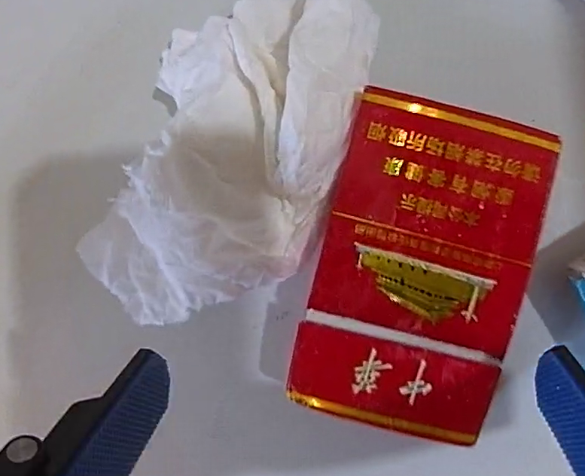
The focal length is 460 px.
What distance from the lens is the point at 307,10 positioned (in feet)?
0.40

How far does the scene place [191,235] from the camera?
0.12 metres

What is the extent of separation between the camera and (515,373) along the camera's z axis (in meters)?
0.12

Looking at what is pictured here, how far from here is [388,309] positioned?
4.58 inches

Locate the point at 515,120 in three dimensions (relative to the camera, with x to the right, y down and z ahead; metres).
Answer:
(0.066, -0.035, 0.124)

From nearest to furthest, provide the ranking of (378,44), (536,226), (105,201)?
(536,226), (378,44), (105,201)

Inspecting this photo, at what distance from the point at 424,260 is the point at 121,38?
0.14 m

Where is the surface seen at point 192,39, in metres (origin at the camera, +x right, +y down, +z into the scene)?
(-0.035, -0.065, 0.141)

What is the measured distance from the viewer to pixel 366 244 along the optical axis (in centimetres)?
11.6

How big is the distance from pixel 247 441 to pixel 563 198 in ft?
0.42

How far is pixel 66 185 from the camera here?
16.2cm

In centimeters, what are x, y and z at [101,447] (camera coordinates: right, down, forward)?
(-3.9, 4.1, 8.0)

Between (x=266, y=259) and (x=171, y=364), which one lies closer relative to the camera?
(x=266, y=259)

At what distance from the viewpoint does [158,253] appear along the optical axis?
0.440 feet

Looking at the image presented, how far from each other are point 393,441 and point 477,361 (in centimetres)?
4.4

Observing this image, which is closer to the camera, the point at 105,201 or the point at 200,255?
the point at 200,255

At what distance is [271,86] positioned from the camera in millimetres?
118

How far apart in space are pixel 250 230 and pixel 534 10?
0.11 m

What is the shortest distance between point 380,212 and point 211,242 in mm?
44

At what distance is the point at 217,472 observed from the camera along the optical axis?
149mm

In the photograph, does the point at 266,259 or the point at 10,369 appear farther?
the point at 10,369

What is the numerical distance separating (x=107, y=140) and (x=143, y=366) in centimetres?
9.1

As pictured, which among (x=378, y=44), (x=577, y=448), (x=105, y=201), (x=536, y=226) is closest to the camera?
(x=577, y=448)
